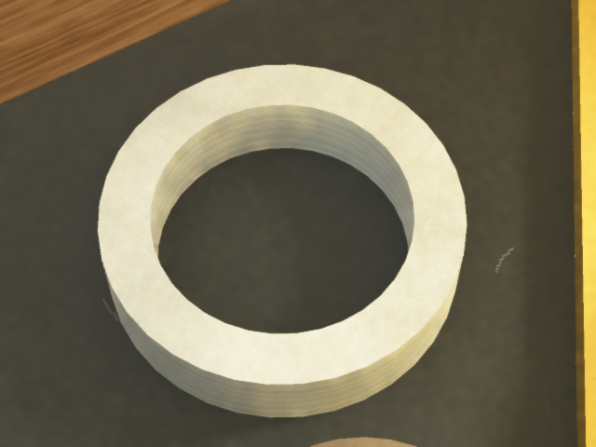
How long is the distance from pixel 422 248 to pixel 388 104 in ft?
0.16

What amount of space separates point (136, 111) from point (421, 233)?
108mm

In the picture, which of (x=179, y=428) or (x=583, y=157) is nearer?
(x=179, y=428)

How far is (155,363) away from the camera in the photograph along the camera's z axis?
1.261 feet

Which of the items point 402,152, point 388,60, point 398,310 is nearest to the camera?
point 398,310

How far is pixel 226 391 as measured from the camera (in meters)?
0.37

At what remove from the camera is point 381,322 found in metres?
0.37

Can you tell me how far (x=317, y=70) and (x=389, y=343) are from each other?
9.3 cm

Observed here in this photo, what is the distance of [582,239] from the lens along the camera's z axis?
15.60 inches

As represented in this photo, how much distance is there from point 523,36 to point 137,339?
167 mm

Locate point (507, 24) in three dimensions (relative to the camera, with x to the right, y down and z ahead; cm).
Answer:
(7.0, -6.7, 45.1)

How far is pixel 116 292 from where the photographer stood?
37.5 cm

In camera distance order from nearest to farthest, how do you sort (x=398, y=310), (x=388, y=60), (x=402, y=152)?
(x=398, y=310), (x=402, y=152), (x=388, y=60)

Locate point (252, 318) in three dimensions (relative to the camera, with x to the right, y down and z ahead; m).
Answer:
(-0.013, 0.028, 0.398)

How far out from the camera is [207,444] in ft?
1.24

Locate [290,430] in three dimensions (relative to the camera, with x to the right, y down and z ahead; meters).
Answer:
(-0.002, 0.058, 0.380)

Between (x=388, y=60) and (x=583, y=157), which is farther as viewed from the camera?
(x=388, y=60)

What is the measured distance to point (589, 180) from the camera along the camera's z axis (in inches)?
15.99

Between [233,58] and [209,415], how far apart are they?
0.412 feet

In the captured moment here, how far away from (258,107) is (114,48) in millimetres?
524

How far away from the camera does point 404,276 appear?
1.238ft

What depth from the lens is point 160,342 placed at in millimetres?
367
